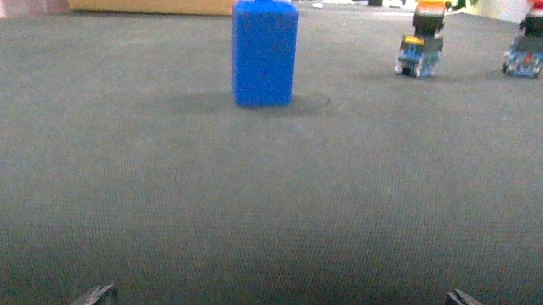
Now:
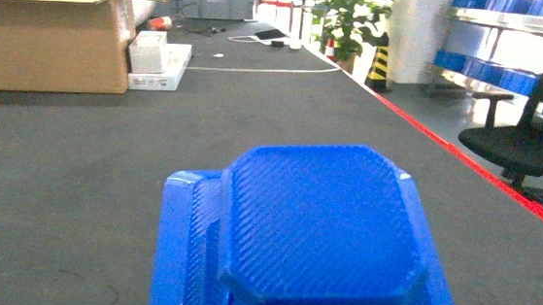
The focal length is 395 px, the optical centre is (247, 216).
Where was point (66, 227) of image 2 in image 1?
[226, 65]
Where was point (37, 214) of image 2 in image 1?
[187, 59]
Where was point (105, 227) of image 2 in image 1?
hidden
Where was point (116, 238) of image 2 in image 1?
hidden
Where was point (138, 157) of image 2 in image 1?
hidden
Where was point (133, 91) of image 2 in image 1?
hidden
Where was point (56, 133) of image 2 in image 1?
[178, 29]
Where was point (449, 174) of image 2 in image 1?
out of view
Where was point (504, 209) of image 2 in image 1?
out of view
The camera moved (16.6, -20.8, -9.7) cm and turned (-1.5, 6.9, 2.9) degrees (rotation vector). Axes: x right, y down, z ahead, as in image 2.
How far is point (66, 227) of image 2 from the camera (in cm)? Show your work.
In image 1: (226, 65)
Lens distortion: small
Corrected for the turn = (226, 65) rotated by (1.5, -6.9, -2.9) degrees = (169, 53)
Parallax in y = 53 - 227 = -174 px
Pixels from centre = 53 - 216 = -163 px
Depth = (focal length × move down - pixels from centre × move ahead) / parallax = (395 × (-20.8) - (-163) × (-9.7)) / (-174) = (-8216 - 1581.1) / (-174) = -9797.1 / (-174) = 56.3 cm
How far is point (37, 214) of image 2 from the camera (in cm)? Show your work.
In image 1: (187, 59)
Lens distortion: small
Corrected for the turn = (187, 59) rotated by (1.5, -6.9, -2.9) degrees = (128, 47)
Parallax in y = 47 - 214 = -167 px
Pixels from centre = 47 - 216 = -169 px
Depth = (focal length × move down - pixels from centre × move ahead) / parallax = (395 × (-20.8) - (-169) × (-9.7)) / (-167) = (-8216 - 1639.3) / (-167) = -9855.3 / (-167) = 59.0 cm
